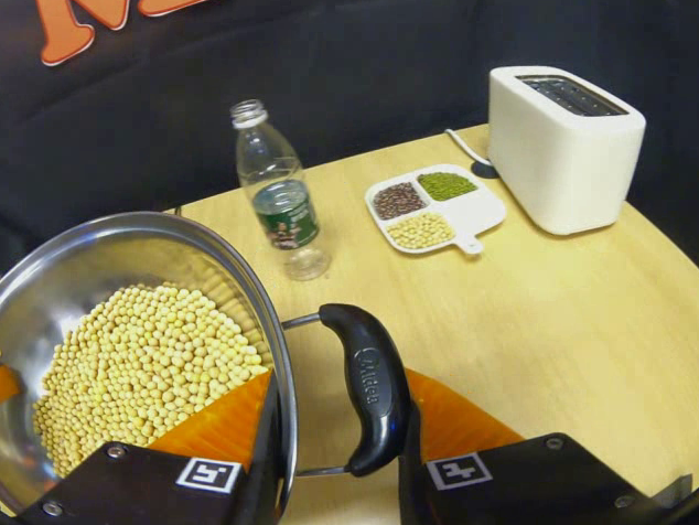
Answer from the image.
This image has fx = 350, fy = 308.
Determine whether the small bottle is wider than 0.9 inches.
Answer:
yes
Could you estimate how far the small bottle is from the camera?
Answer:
Maybe 11.8 inches.
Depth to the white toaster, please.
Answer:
The white toaster sits about 10.9 inches away.
